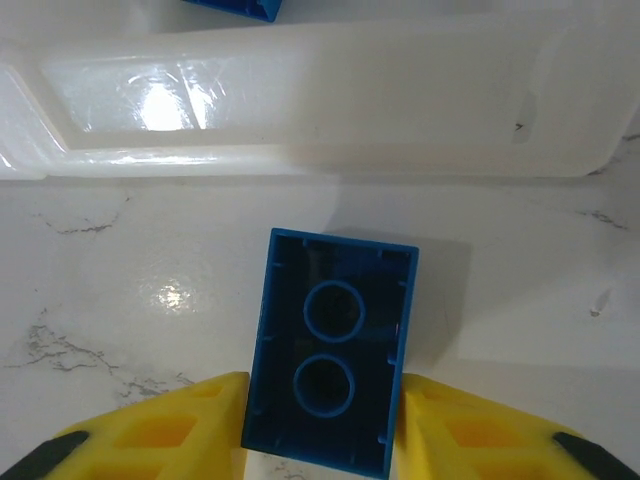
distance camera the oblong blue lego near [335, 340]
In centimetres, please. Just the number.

8.3

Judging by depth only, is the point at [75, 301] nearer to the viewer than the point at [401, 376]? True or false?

False

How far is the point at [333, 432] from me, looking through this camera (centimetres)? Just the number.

8.8

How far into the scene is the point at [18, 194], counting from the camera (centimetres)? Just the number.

12.6

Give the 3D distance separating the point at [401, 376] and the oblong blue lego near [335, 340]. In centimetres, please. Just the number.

1.6

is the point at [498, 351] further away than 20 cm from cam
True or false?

False

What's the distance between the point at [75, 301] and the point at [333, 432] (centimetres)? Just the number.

8.8

